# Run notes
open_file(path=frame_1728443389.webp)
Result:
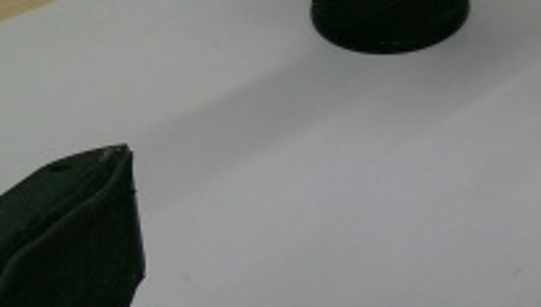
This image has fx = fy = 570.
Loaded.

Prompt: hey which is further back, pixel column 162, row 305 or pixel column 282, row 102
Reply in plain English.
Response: I'd go with pixel column 282, row 102.

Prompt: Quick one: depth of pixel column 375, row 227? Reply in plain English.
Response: 19.8 centimetres, roughly.

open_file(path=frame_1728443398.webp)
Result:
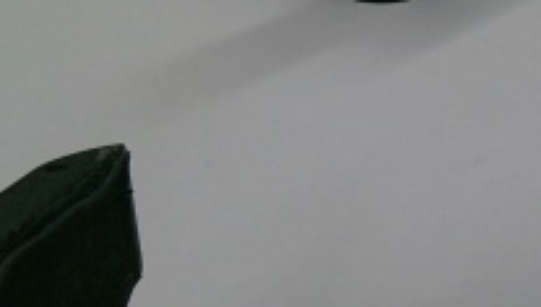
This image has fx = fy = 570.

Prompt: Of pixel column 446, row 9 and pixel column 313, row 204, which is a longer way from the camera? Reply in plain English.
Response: Pixel column 446, row 9 is further away.

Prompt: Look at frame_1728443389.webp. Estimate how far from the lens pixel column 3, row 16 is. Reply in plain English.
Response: 39.5 centimetres, roughly.

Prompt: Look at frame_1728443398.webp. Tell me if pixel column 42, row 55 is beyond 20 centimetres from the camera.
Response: Yes

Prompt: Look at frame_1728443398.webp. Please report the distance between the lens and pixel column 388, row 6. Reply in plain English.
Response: Pixel column 388, row 6 sits about 31.0 centimetres away.

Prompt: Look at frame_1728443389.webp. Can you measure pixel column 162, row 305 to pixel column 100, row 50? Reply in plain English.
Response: The distance is about 16.5 centimetres.

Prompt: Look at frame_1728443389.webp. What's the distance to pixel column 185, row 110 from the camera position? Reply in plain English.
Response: About 26.5 centimetres from the camera.

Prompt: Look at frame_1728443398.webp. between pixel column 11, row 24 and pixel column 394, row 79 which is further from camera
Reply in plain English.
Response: Pixel column 11, row 24.

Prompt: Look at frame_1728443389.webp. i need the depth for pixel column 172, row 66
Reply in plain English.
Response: Close to 29.1 centimetres.

